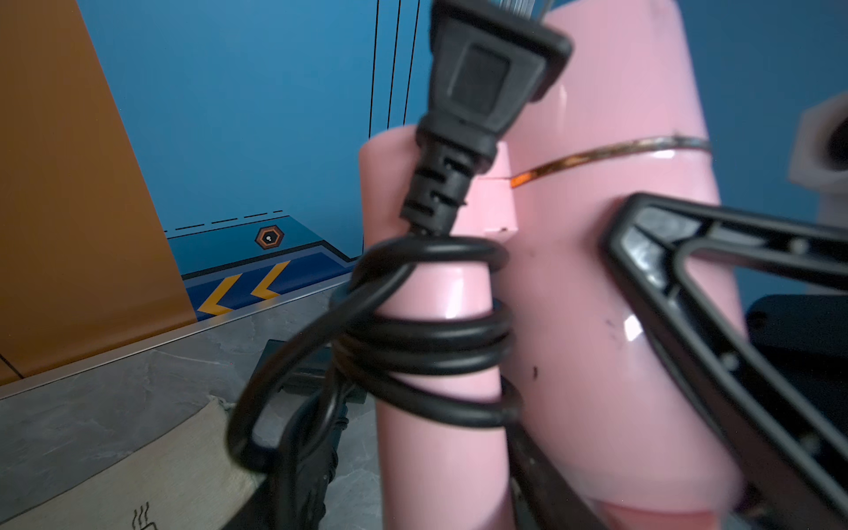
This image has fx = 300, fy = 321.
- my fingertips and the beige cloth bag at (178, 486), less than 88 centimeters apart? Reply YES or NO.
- YES
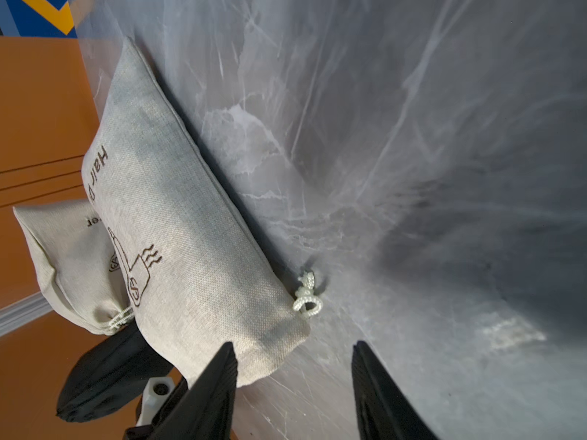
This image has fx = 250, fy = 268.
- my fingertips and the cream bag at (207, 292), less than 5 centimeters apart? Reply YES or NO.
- NO
